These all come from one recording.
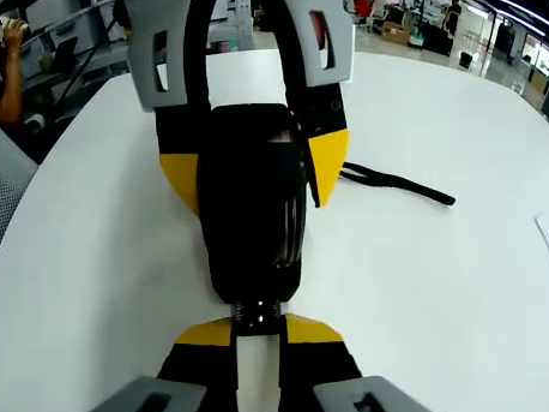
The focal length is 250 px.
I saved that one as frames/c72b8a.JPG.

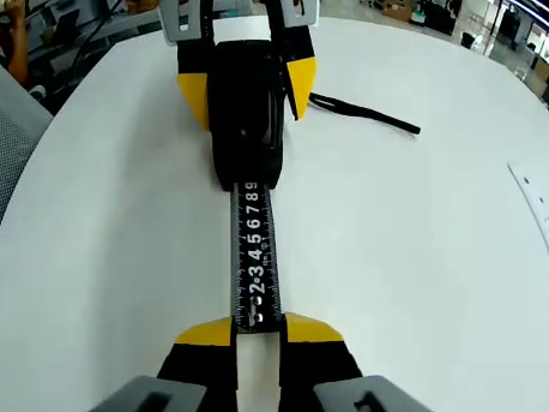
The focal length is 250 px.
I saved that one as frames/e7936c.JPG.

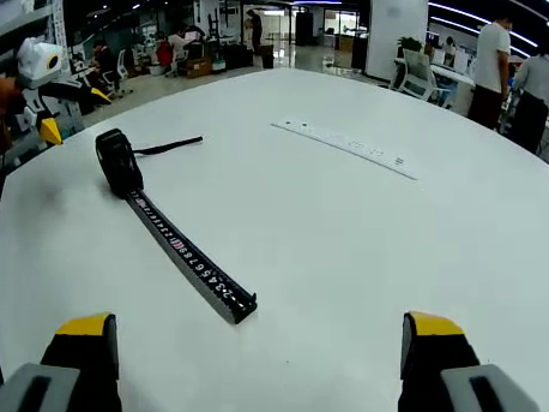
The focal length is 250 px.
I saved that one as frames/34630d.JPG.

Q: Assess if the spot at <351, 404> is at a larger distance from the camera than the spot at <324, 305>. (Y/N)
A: N.
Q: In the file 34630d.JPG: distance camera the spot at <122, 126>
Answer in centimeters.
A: Roughly 52.8 cm.
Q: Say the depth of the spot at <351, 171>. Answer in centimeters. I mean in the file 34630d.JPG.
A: Its depth is about 36.7 cm.
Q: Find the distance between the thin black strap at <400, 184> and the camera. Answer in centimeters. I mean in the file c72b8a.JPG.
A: 18.7 cm from the camera.
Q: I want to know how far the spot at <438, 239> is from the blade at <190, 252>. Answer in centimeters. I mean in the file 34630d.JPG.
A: About 28.0 cm apart.
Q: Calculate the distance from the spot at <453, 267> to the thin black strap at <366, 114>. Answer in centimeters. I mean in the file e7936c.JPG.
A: That's roughly 15.6 cm.
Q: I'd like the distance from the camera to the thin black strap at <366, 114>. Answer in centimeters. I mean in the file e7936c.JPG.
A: Roughly 22.1 cm.
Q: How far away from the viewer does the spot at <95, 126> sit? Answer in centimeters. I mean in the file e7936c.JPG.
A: Looks like 21.8 cm.
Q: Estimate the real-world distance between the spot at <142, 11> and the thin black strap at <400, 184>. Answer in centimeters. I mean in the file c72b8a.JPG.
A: Somewhere around 20.4 cm.
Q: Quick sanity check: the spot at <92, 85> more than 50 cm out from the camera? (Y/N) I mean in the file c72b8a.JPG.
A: Y.
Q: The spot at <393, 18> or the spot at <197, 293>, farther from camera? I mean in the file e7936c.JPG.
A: Probably the spot at <393, 18>.
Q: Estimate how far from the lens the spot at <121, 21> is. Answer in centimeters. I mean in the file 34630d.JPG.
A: Maybe 412.6 cm.
